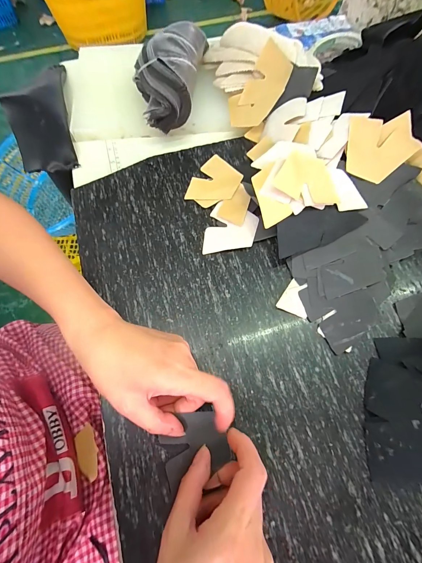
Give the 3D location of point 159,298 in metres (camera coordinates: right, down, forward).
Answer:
(-0.056, 0.020, 0.283)

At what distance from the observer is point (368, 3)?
46.6 centimetres

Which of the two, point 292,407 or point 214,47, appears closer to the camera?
point 292,407

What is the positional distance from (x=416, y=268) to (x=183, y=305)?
266 millimetres

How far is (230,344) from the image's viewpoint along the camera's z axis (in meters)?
0.261

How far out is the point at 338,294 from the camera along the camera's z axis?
0.272m

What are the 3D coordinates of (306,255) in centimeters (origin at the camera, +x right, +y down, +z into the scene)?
(10.6, -2.7, 28.8)

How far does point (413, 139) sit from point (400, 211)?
0.261 ft

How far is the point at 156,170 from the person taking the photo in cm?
35.5

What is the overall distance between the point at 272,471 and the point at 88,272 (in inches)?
10.65

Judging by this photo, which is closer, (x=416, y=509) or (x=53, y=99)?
(x=416, y=509)

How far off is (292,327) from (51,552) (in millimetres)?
365

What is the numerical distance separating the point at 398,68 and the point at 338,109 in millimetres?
67

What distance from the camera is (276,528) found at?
0.201 metres

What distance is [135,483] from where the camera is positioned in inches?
8.49

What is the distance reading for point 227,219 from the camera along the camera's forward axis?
31.6cm

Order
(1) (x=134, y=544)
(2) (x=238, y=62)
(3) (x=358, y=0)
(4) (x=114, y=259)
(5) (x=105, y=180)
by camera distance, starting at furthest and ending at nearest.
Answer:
(3) (x=358, y=0) → (2) (x=238, y=62) → (5) (x=105, y=180) → (4) (x=114, y=259) → (1) (x=134, y=544)

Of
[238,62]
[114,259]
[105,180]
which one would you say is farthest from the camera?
[238,62]

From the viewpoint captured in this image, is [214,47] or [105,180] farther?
[214,47]

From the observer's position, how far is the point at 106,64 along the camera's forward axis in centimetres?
44.2

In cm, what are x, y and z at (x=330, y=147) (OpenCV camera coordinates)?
(14.5, -15.9, 31.9)

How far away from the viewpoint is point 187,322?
0.271 meters

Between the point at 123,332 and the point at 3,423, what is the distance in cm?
13.1
